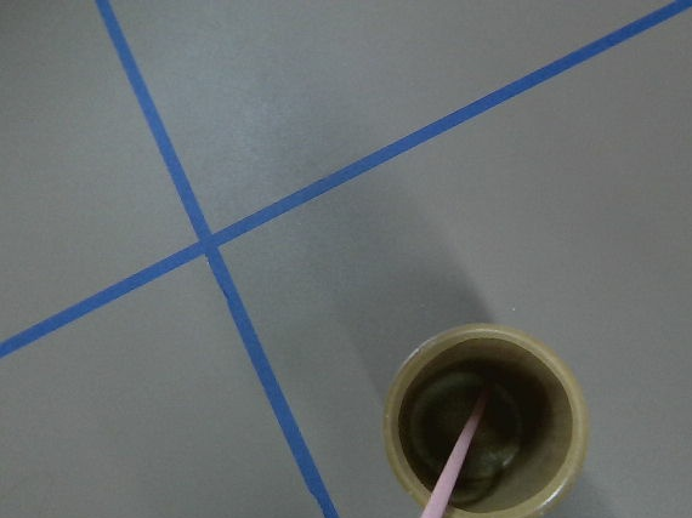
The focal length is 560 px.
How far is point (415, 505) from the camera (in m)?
0.340
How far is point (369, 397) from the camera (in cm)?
35.5
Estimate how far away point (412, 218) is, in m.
0.382
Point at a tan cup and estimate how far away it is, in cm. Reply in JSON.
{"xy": [505, 358], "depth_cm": 27.5}
